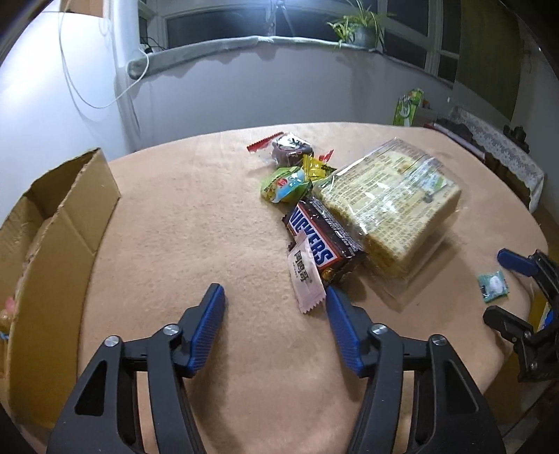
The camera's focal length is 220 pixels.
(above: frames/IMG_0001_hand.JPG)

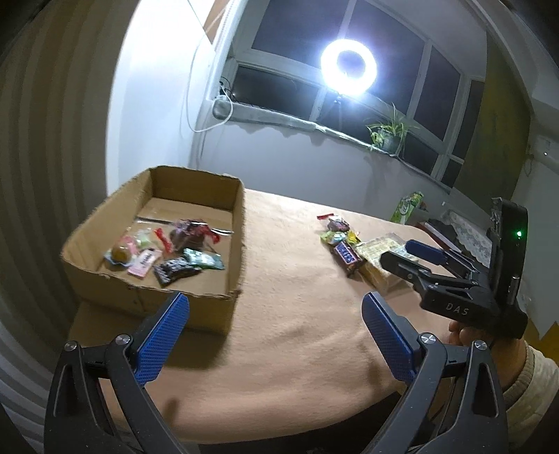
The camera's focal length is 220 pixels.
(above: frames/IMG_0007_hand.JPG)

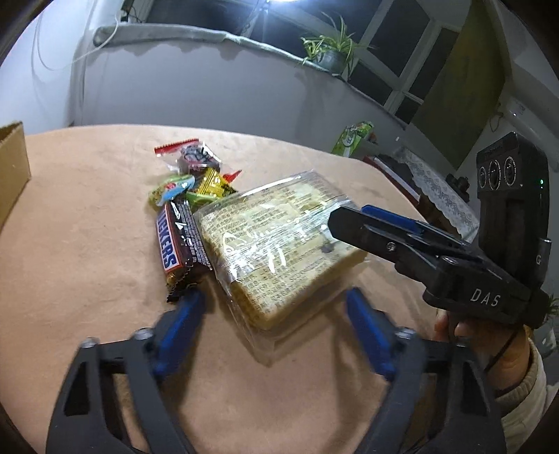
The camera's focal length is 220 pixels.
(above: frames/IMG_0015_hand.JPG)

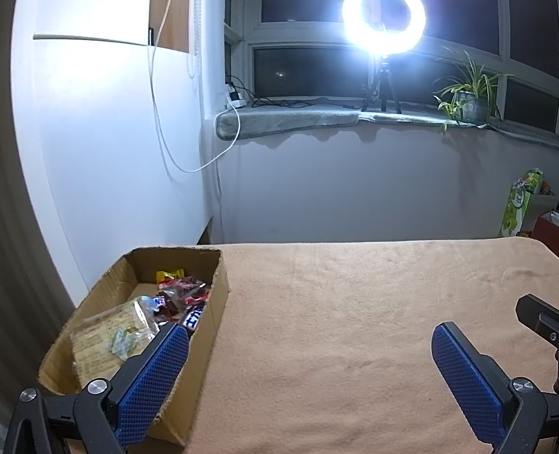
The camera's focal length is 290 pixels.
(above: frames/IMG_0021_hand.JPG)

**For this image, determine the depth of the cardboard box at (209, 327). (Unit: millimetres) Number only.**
307

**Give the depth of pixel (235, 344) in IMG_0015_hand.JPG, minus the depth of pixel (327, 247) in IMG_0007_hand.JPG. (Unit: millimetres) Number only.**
-257

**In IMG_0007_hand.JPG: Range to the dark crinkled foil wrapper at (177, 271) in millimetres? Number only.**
210

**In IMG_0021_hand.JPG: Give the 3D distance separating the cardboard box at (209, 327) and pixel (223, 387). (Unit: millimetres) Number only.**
70

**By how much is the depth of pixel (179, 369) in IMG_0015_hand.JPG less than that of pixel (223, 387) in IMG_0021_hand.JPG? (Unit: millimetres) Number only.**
179

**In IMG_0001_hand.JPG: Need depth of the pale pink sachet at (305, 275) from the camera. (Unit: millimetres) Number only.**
122

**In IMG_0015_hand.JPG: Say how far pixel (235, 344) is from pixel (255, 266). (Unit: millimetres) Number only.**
48

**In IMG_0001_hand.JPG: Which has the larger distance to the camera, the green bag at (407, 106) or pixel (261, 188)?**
green bag at (407, 106)

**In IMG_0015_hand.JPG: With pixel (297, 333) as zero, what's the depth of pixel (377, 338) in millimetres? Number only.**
-56

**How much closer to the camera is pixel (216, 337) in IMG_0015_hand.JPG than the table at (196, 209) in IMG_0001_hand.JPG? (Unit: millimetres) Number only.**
71

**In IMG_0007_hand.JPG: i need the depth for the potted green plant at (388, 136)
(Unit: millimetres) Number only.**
868

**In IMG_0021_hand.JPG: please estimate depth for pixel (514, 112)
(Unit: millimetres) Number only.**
1350

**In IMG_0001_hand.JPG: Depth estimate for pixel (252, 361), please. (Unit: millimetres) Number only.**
98

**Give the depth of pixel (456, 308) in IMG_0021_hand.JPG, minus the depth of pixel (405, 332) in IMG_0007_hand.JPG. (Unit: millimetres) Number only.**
270

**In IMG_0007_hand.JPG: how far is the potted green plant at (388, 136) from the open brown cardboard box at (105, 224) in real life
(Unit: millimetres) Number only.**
1106

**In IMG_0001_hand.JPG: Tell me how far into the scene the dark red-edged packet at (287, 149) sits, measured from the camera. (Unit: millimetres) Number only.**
204

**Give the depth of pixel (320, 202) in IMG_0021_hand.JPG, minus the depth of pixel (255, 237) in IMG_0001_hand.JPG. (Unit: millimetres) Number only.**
757

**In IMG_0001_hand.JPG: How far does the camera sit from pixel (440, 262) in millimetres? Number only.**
138

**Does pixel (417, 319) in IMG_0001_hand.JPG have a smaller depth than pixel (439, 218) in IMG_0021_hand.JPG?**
yep

